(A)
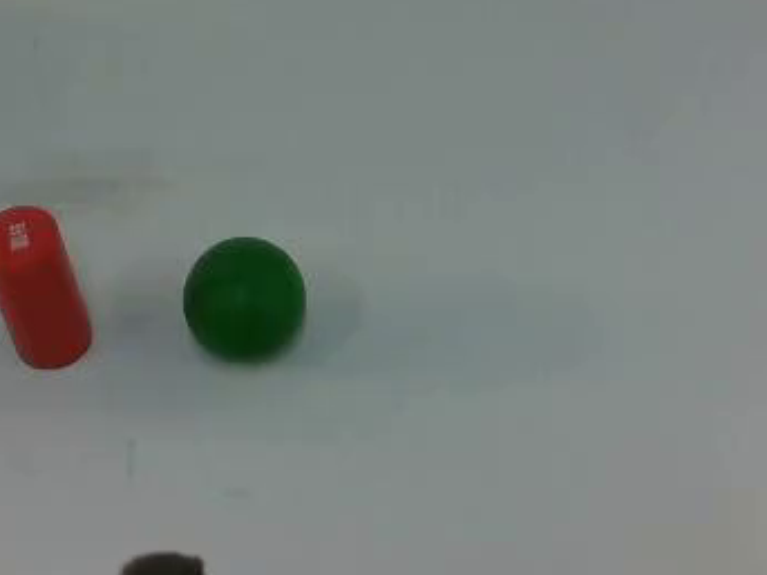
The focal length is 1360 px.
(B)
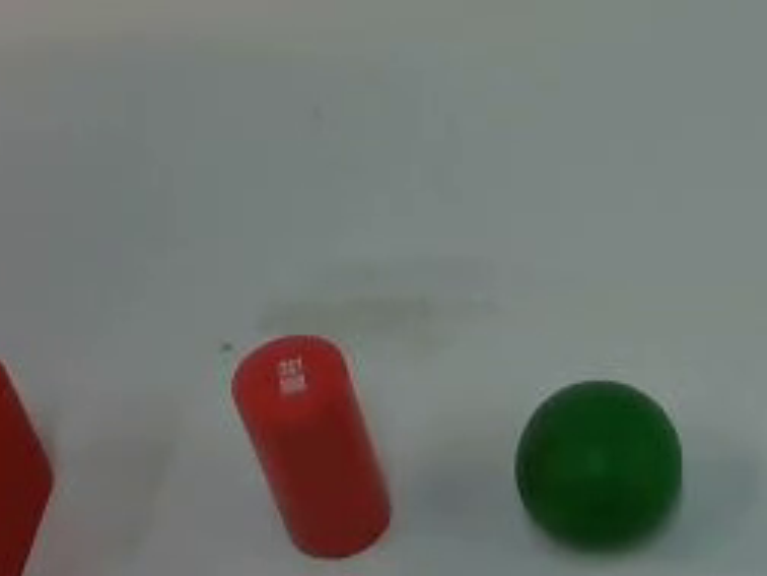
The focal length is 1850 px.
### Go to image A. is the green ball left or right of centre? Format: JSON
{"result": "left"}

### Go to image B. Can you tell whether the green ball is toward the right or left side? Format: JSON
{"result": "right"}

